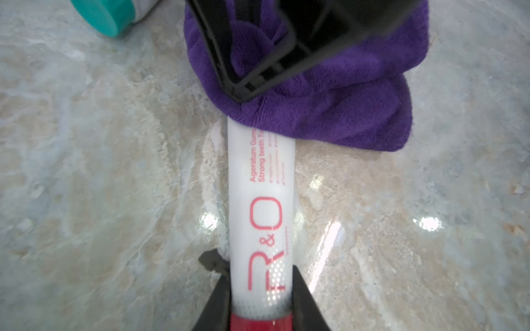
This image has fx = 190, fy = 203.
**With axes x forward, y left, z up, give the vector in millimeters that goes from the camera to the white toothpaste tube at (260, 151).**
(91, 1, 7)

